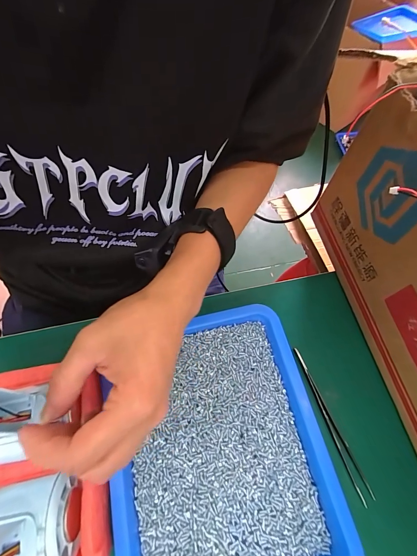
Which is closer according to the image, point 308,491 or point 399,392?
point 308,491

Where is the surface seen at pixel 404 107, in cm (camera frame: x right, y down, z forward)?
(13.9, -12.1, 19.6)

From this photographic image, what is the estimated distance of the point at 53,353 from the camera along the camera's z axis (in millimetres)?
237

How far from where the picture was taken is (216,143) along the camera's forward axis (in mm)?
242

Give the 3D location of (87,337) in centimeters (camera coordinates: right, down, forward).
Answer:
(-7.5, 3.7, 17.2)

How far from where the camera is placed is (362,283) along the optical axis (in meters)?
0.277

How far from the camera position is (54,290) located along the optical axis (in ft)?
1.177

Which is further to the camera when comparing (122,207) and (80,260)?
(80,260)

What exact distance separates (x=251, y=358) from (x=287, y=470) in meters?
0.094

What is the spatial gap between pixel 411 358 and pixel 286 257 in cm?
91.2

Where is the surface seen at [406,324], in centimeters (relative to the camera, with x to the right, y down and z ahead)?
(16.5, 3.9, 23.0)

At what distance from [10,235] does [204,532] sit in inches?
12.42

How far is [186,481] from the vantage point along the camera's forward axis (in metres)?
0.230

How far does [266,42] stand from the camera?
0.577 feet

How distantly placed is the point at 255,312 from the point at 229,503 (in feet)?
0.526

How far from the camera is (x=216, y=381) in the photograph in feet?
0.845

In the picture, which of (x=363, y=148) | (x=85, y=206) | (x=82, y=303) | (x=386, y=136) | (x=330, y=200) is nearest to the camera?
(x=386, y=136)

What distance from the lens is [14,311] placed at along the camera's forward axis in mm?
443

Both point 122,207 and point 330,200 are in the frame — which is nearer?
point 122,207

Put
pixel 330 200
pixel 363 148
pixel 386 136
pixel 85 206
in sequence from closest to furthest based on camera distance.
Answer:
1. pixel 386 136
2. pixel 363 148
3. pixel 85 206
4. pixel 330 200

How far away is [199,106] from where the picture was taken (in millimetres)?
203

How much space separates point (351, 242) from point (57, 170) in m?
0.282

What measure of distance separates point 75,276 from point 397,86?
1.171 ft
